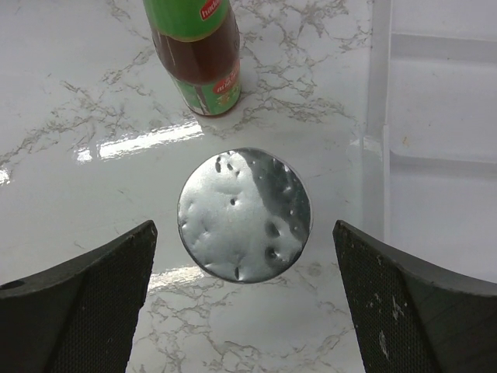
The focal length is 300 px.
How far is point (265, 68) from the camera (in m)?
0.281
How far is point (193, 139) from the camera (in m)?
0.277
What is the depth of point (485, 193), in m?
0.272
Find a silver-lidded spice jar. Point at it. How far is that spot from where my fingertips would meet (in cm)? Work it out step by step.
Where the fingertips would meet: at (243, 229), depth: about 14.9 cm
Silver-lidded spice jar: at (245, 214), depth: about 12.4 cm
Forward = object depth - fingertip depth = 12.4 - 14.9 = -2.5 cm
Right of the fingertips: about 0.1 cm
Down from the fingertips: about -1.0 cm
Total distance = sqrt(forward^2 + right^2 + down^2) = sqrt((-2.5)^2 + 0.1^2 + (-1.0)^2) = 2.7 cm
